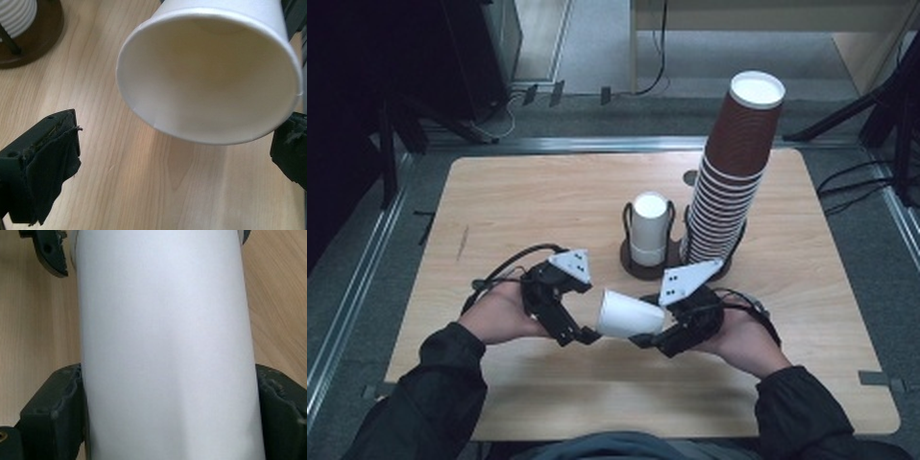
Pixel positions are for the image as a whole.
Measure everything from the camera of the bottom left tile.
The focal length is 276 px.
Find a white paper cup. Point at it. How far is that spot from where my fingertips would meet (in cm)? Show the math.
Where the fingertips would meet: at (163, 384), depth ≈ 11.2 cm
White paper cup: at (168, 355), depth ≈ 7.4 cm
Forward = object depth - fingertip depth = 7.4 - 11.2 = -3.8 cm
Right of the fingertips ≈ -0.2 cm
Down from the fingertips ≈ -1.0 cm
Straight-line distance = √(forward² + right² + down²) = √((-3.8)² + (-0.2)² + (-1.0)²) = 3.9 cm
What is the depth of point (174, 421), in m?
0.072
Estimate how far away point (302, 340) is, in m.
0.222
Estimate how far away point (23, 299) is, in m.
0.267
